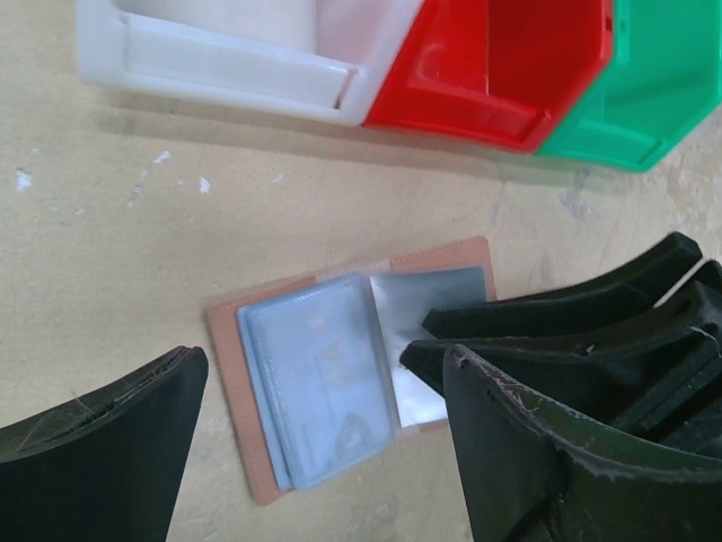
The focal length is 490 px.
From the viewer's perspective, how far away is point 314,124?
0.25m

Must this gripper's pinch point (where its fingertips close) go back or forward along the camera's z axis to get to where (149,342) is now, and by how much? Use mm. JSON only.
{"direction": "forward", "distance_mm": 64}

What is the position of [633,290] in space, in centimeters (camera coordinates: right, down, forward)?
(11.4, 0.8, 20.6)

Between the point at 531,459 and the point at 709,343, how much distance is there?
0.363ft

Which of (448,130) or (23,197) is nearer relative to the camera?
(23,197)

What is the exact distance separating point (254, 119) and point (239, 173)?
2.8 centimetres

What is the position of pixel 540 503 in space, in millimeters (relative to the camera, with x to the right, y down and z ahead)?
(29, 37, 78)

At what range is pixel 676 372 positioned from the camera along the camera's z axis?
0.531 feet

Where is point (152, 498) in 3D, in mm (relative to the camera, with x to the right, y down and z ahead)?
(-47, 51, 107)

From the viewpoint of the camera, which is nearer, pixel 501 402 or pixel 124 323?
pixel 501 402

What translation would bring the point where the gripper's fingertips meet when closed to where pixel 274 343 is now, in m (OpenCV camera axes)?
(-0.029, 0.008, 0.082)

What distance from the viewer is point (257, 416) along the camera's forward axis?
236mm

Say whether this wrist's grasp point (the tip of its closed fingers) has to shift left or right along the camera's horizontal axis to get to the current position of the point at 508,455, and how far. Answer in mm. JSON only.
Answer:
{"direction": "right", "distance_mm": 40}

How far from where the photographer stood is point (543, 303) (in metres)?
0.22

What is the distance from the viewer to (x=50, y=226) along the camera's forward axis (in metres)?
0.19

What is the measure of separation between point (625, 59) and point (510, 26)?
0.242ft

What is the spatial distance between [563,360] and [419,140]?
0.16 meters

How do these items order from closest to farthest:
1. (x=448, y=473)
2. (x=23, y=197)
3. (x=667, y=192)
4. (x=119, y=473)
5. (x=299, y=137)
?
(x=119, y=473), (x=23, y=197), (x=299, y=137), (x=448, y=473), (x=667, y=192)

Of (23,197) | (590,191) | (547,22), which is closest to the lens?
(23,197)

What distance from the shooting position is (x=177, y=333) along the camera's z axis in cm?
21.8

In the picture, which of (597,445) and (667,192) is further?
(667,192)

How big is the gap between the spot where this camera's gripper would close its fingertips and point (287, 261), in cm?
10.6

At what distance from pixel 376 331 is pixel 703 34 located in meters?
0.29

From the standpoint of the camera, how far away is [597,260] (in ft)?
1.24

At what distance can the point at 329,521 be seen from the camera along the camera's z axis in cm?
26.1

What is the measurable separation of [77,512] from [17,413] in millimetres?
144

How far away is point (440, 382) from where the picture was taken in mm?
217
